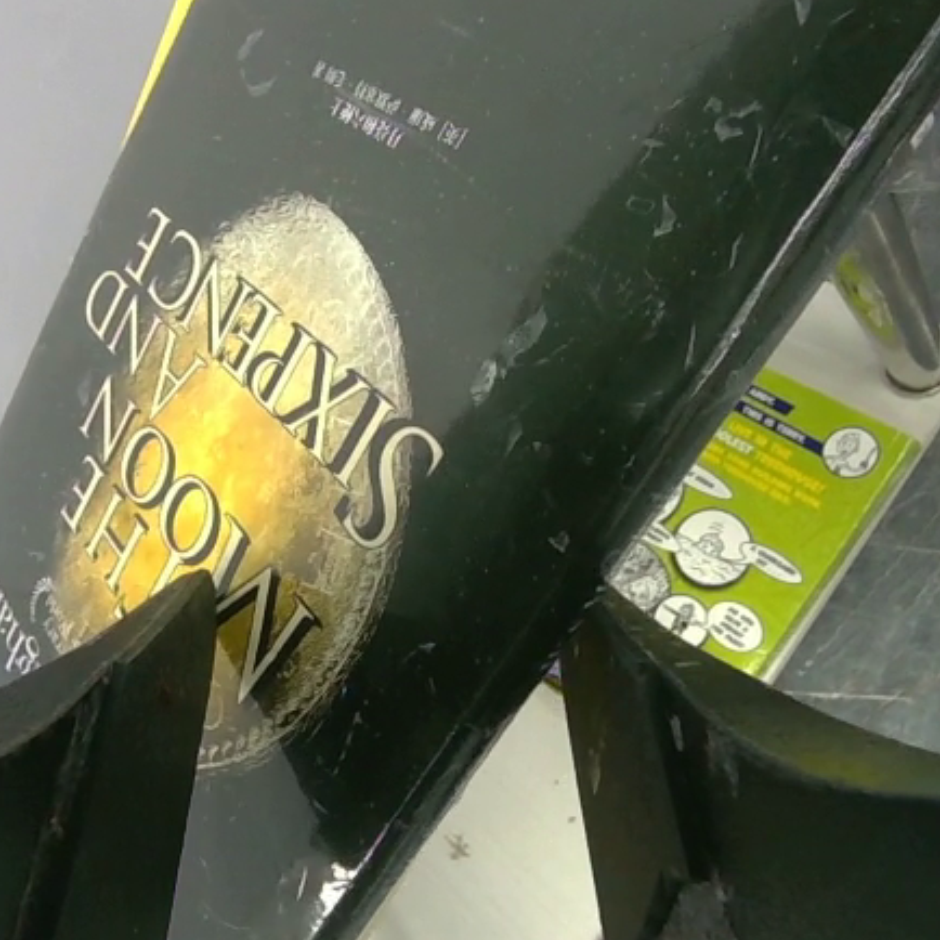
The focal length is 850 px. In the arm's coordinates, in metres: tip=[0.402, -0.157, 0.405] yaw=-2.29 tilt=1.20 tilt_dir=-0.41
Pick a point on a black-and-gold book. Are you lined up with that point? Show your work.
Black-and-gold book: pixel (451, 245)
Spot straight below the gripper: (387, 588)
Offset right in the image ≈ 0.027 m
Offset up in the image ≈ 0.050 m
Image right, in the arm's axes = (cos(yaw), sin(yaw)) = (cos(-2.29), sin(-2.29)) = (-0.659, -0.752)
Image up, in the arm's axes = (-sin(yaw), cos(yaw)) = (0.752, -0.659)
Move = offset right × image right + offset up × image up = 0.027 × (-0.659, -0.752) + 0.050 × (0.752, -0.659) = (0.020, -0.053) m
New position = tip + move = (0.402, -0.157) + (0.020, -0.053) = (0.422, -0.210) m
Length of the move = √(0.020² + (-0.053)²) = 0.057 m
Lined up (within 0.02 m)? 0.057 ≥ 0.02, so no
